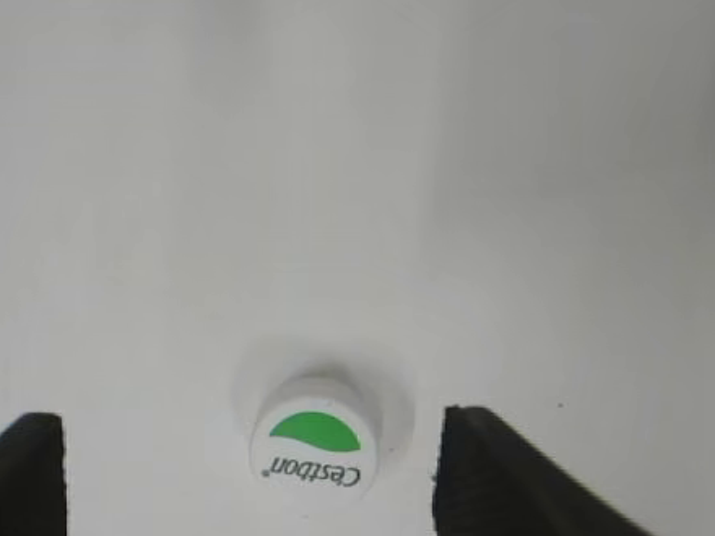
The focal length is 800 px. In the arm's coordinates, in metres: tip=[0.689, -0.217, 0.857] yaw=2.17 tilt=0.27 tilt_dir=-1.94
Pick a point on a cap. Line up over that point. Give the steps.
Cap: pixel (314, 447)
Spot straight below the gripper: (291, 350)
Offset right in the picture ≈ 0.006 m
Offset up in the picture ≈ -0.021 m
Picture right, in the arm's axes = (cos(yaw), sin(yaw)) = (cos(2.17), sin(2.17)) = (-0.564, 0.826)
Picture up, in the arm's axes = (-sin(yaw), cos(yaw)) = (-0.826, -0.564)
Move = offset right · picture right + offset up · picture up = 0.006 · (-0.564, 0.826) + (-0.021) · (-0.826, -0.564) = (0.014, 0.017) m
Goal = tip + move = (0.689, -0.217) + (0.014, 0.017) = (0.703, -0.200) m
Distance to move = √(0.014² + 0.017²) = 0.022 m
Lined up already (within 0.02 m)? 0.022 ≥ 0.02, so no
